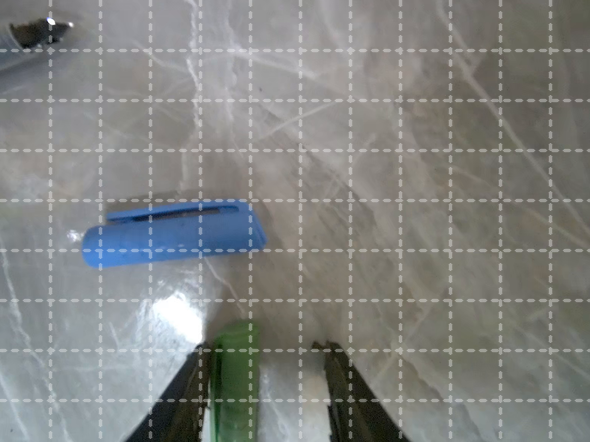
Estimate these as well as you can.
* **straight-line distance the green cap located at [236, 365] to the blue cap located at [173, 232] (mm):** 50
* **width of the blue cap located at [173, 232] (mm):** 17
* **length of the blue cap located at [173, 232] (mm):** 57
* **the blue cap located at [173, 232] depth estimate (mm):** 82
